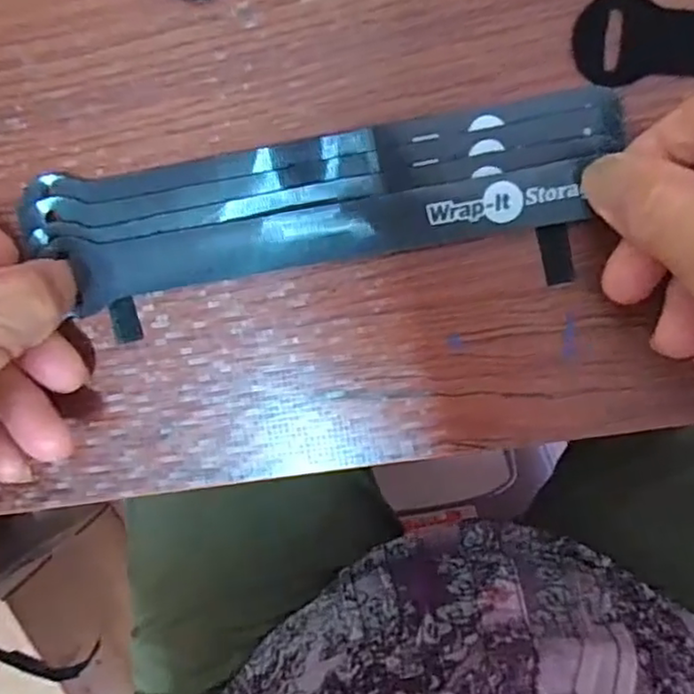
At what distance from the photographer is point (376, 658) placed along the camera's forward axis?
27.5 centimetres

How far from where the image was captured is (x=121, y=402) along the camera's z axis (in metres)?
0.239

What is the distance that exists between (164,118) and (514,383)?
0.495ft

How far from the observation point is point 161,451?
9.46 inches

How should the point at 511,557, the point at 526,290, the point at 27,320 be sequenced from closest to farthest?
the point at 27,320 → the point at 526,290 → the point at 511,557

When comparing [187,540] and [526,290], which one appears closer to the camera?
[526,290]

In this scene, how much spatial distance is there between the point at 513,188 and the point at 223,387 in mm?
120

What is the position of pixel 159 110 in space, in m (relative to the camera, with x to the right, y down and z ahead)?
(-0.064, -0.081, 0.227)

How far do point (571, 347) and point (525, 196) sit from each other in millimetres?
53

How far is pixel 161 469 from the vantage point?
0.789 ft

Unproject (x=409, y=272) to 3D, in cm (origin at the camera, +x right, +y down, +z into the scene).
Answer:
(2.2, -2.6, 22.9)

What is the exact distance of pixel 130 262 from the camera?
228mm

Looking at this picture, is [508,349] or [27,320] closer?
[27,320]

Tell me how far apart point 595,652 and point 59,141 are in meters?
0.280

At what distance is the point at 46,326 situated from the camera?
0.665 ft

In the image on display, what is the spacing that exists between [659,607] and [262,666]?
0.197m

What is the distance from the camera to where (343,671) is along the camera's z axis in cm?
27.3

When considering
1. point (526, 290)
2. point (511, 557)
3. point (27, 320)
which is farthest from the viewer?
point (511, 557)

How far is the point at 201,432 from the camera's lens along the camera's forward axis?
0.788 ft

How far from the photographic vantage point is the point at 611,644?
0.271m

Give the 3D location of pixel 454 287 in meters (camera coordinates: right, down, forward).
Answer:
(0.037, -0.020, 0.229)

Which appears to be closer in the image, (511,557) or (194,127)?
(194,127)

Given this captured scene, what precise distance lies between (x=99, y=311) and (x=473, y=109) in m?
0.145
